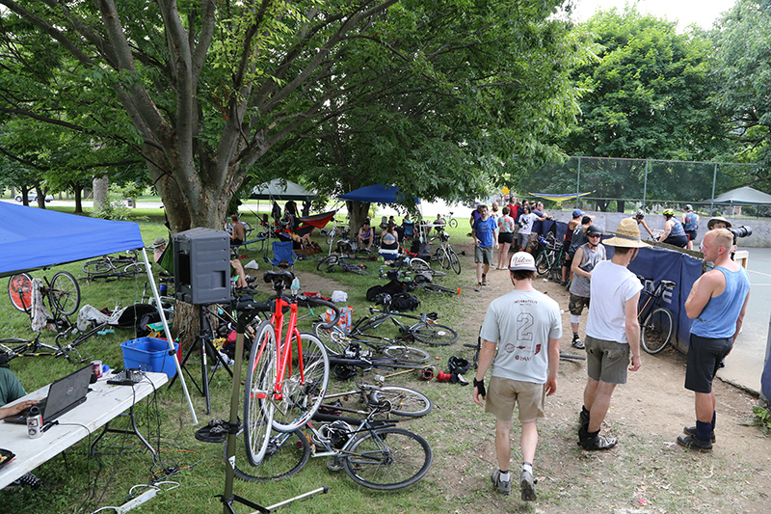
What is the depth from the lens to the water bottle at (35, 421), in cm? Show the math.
Edge pixels: (32, 405), (36, 437)
True size across the line of sight ≈ 21.8 cm
Size in pixels = √((36 - 32)² + (437 - 405)²) = 32 px
Focal length ≈ 480 px
Depth = focal length × true size / size in pixels = 480 × 21.8 / 32 = 327.0 cm
